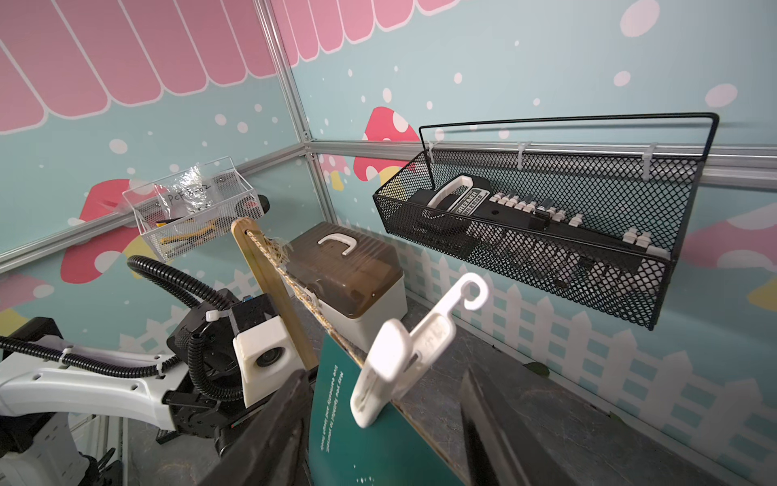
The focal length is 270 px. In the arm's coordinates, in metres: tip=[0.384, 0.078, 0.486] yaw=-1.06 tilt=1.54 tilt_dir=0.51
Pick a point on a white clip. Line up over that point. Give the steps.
White clip: at (648, 152)
Going straight down, the gripper lands at: (396, 392)
Error right in the image ≈ 0.286 m
Error up in the image ≈ 0.242 m
Image right, in the arm's axes = (cos(yaw), sin(yaw)) = (cos(-1.06), sin(-1.06)) = (0.489, -0.872)
Image up, in the arm's axes = (-sin(yaw), cos(yaw)) = (0.872, 0.489)
Move = error right · image right + error up · image up = 0.286 · (0.489, -0.872) + 0.242 · (0.872, 0.489) = (0.351, -0.131) m
Goal = tip + move = (0.384, 0.078) + (0.351, -0.131) = (0.735, -0.053) m
Distance to move = √(0.351² + (-0.131)²) = 0.375 m
Already lined up (within 0.02 m)? 0.375 ≥ 0.02, so no
